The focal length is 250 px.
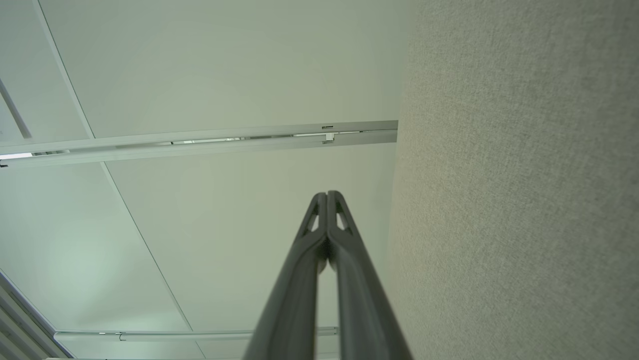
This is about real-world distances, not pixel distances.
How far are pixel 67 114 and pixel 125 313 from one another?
0.918m

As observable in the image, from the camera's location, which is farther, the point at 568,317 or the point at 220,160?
the point at 220,160

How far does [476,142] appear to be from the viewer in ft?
0.562

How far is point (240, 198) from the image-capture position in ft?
2.708

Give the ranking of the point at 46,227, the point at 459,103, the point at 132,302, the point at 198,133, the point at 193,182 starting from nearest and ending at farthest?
the point at 459,103 → the point at 198,133 → the point at 193,182 → the point at 46,227 → the point at 132,302

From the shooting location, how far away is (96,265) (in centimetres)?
96.2

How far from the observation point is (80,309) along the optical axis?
1.078 metres

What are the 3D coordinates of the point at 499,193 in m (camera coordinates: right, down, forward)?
(0.114, 0.009, 0.154)

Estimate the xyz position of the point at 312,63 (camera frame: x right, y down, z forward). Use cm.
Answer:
(-2.0, -30.9, 65.5)

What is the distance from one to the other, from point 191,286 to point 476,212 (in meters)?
1.141

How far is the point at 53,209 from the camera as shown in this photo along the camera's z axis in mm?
846

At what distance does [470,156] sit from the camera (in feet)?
0.585

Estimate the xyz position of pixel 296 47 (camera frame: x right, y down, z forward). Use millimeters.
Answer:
(-60, -343, 636)

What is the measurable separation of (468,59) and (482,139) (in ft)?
0.197

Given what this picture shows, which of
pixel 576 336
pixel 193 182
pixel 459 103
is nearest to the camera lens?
pixel 576 336

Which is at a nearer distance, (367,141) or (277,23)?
(277,23)

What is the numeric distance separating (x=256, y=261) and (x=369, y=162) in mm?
571

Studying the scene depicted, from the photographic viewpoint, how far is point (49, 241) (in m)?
0.908

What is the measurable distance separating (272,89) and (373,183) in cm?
42.7

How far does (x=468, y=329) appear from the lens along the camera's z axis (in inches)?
7.71

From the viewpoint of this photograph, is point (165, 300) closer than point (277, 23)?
No

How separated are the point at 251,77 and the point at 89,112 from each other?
0.501 meters

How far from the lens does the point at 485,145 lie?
162 mm
